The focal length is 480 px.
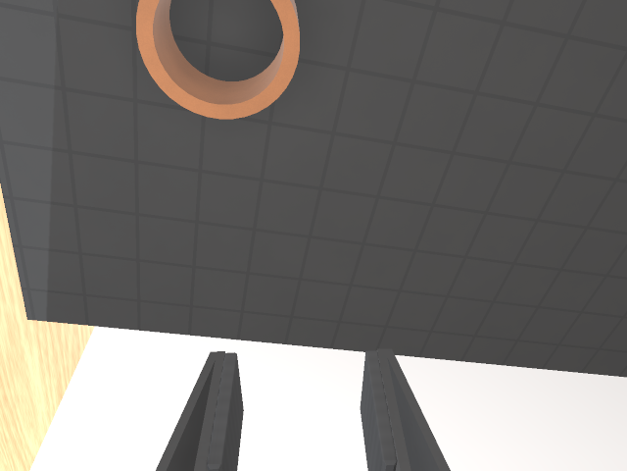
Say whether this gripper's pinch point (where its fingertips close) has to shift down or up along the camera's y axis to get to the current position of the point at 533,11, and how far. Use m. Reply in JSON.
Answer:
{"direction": "up", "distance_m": 0.180}

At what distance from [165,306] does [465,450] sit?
484mm

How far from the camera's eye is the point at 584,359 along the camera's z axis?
53.6 cm

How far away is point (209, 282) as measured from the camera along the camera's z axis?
17.53 inches

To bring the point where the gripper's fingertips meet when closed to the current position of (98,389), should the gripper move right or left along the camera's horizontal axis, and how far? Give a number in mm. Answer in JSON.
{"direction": "left", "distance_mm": 290}

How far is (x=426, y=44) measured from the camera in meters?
0.333

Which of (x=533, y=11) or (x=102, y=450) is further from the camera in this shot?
(x=102, y=450)

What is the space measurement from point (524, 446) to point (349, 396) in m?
0.267

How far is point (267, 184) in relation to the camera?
15.36 inches

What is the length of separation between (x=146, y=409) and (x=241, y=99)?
19.40 inches

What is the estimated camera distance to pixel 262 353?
0.753 m

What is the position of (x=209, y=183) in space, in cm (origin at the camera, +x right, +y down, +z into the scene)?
(-8.5, -4.2, 38.7)

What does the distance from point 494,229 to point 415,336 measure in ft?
0.473

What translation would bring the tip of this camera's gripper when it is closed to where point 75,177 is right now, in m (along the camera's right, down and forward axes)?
(-0.186, -0.074, 0.285)

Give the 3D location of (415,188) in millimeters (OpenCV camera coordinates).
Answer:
(86, -39, 399)

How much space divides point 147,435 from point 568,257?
1.751ft

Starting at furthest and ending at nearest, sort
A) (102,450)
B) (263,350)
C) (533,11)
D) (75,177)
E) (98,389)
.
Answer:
(263,350) > (98,389) > (102,450) > (75,177) > (533,11)

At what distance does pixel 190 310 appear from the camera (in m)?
0.465

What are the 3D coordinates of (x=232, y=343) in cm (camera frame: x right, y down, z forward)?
(-12.9, 17.2, 75.8)

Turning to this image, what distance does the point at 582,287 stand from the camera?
47.3 cm

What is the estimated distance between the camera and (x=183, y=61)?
1.066 feet

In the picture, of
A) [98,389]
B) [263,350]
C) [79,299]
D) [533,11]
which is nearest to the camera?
[533,11]

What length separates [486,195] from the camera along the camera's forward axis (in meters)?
0.406

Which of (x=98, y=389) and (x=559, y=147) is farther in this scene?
(x=98, y=389)

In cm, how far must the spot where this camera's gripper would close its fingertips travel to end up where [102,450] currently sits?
59.9

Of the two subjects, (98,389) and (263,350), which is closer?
(98,389)

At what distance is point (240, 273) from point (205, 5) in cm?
22.6
